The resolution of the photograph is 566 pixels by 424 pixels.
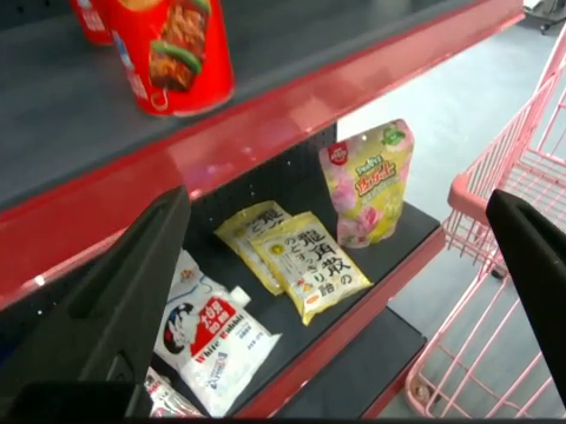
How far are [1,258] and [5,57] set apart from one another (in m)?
0.255

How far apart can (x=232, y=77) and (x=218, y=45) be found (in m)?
0.027

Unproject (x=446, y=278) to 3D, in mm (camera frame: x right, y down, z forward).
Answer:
(494, 202, 1152)

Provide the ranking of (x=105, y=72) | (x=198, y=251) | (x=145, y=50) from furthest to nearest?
(x=198, y=251)
(x=105, y=72)
(x=145, y=50)

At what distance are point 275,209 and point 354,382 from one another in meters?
0.453

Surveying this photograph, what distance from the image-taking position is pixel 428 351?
90.2 centimetres

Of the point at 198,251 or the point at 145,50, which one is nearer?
the point at 145,50

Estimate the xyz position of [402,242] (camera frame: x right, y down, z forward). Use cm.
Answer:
(22.2, 5.6, 71.4)

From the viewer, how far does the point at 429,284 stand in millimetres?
1137

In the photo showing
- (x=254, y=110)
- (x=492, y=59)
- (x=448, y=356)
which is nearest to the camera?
(x=254, y=110)

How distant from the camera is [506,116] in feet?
6.249

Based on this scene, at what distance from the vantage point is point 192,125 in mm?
246

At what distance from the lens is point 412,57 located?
35.7 centimetres

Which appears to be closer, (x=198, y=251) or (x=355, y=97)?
(x=355, y=97)

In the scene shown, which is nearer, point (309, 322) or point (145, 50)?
point (145, 50)

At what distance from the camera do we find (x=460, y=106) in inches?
77.49

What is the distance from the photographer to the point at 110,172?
22.2 centimetres

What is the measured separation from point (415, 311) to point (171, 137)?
1.010 meters

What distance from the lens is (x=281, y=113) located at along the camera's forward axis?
28.0cm

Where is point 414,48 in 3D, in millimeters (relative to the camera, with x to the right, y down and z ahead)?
(121, -150, 355)

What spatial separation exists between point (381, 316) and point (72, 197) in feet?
2.963

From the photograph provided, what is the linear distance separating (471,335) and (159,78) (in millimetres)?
1100

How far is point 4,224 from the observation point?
0.652ft
